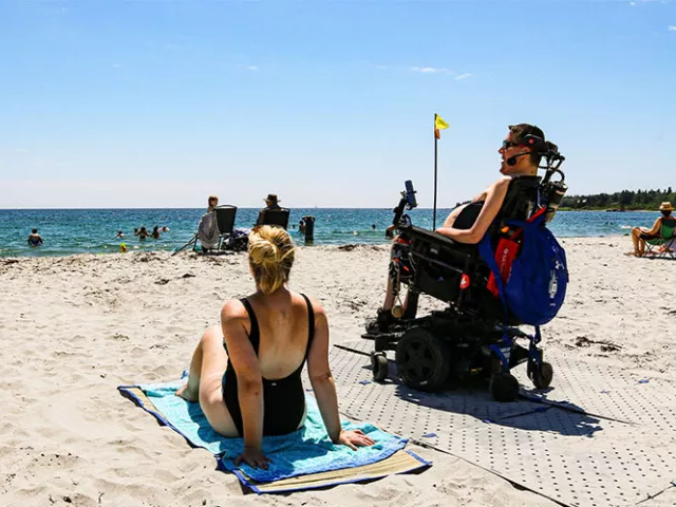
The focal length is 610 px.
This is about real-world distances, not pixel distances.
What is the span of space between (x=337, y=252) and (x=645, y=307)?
802 cm

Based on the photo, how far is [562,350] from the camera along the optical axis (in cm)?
574

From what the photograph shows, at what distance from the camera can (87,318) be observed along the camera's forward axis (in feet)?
21.1

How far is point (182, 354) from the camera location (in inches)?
207

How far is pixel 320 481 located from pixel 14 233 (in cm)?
3516

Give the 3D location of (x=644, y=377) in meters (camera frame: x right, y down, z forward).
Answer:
(2.32, 0.94, 4.70)

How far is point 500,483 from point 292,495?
94 centimetres

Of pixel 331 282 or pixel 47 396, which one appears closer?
pixel 47 396

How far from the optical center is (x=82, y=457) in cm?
300

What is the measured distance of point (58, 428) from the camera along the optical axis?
3404 mm

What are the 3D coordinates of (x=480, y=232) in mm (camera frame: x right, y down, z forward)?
(917, -133, 3981)

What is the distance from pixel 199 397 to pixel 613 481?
7.48 ft

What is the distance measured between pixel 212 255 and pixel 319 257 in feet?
7.64

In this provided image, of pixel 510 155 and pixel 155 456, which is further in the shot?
pixel 510 155

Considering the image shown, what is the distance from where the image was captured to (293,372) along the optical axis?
3.10 meters

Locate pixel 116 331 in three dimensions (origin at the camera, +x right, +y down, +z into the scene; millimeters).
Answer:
(-2167, 760, 5891)

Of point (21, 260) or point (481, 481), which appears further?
point (21, 260)

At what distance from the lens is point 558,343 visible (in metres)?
5.93

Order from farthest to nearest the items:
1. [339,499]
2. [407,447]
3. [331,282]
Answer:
[331,282]
[407,447]
[339,499]

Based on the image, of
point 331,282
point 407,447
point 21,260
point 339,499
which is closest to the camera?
point 339,499

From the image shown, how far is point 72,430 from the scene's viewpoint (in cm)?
339

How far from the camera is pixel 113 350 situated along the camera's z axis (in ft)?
17.2

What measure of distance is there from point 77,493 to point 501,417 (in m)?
2.39
